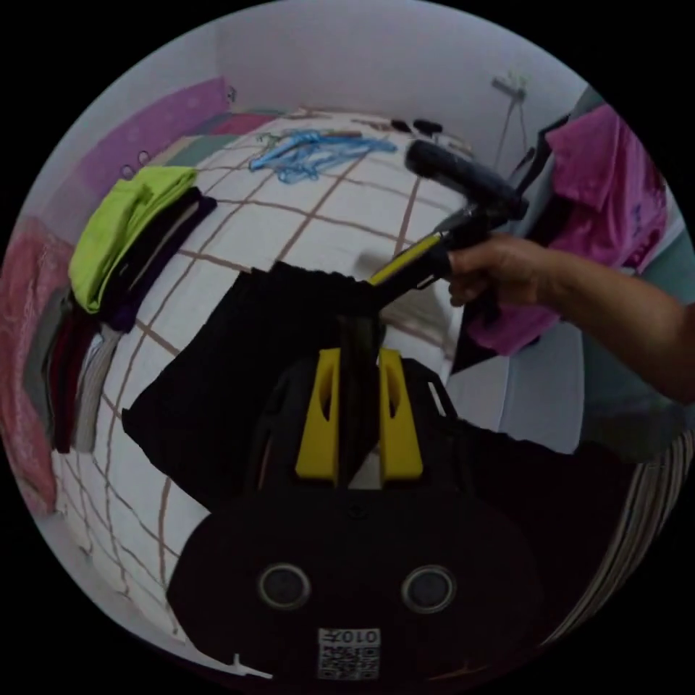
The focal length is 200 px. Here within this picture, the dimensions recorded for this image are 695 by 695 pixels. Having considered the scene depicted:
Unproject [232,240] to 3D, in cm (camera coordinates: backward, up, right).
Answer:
(-35.0, 24.4, -25.5)

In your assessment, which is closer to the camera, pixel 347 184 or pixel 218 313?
pixel 218 313

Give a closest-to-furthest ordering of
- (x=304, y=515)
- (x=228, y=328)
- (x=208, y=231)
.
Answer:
1. (x=304, y=515)
2. (x=228, y=328)
3. (x=208, y=231)

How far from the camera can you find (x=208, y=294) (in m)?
0.314

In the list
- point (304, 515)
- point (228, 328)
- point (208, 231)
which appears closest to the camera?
point (304, 515)

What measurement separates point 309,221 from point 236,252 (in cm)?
16.6

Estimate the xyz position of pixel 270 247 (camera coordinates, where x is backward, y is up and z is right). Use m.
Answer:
(-0.348, 0.212, -0.160)

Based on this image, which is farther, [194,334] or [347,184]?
[347,184]

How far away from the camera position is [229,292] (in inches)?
11.59

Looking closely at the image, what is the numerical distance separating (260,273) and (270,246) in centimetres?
9.3

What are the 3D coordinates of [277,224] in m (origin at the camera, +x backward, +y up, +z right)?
(-0.367, 0.281, -0.160)

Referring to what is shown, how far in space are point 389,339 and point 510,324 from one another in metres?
0.387

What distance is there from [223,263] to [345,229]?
0.258m

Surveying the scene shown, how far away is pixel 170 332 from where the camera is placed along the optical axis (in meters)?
0.288

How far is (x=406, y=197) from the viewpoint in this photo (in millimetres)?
422

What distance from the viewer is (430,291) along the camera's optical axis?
0.357 metres

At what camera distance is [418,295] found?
34.9cm

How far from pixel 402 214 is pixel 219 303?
430 millimetres

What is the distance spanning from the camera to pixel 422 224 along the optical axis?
39.4 cm

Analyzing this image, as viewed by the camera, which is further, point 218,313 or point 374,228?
point 374,228

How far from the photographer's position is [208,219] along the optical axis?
1.210 feet

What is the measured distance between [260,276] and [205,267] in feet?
0.534

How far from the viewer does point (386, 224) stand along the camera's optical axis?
1.260ft
